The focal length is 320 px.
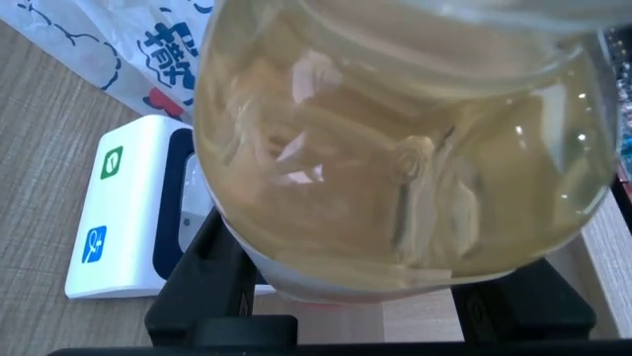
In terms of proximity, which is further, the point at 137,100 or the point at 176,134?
the point at 137,100

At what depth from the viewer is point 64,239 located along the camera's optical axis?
0.542ft

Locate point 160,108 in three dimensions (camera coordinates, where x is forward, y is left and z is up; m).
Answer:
(0.225, 0.107, 0.048)

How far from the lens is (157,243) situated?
5.75 inches

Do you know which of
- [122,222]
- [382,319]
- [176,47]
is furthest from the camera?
[382,319]

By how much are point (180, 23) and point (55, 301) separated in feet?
0.526

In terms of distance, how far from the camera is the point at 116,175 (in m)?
0.166

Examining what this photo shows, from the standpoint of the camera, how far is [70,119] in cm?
18.4

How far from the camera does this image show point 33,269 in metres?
0.152

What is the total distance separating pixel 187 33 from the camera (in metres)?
0.187

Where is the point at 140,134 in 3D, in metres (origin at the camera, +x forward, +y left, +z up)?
(0.170, 0.092, 0.022)

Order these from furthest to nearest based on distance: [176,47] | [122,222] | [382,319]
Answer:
[382,319] > [176,47] > [122,222]

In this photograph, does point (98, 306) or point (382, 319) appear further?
point (382, 319)

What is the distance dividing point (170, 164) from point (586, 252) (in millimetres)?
301

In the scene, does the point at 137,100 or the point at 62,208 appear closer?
the point at 62,208

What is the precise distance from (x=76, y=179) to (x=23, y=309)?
0.067 metres

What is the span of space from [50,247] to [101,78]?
0.105 meters

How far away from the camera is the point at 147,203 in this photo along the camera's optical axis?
150 mm

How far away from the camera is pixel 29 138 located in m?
0.165

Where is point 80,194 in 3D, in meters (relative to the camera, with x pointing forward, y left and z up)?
(0.176, 0.129, -0.010)

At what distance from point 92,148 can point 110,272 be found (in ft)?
0.281

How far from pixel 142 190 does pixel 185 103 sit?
0.089 m

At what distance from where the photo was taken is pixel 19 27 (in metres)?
0.174
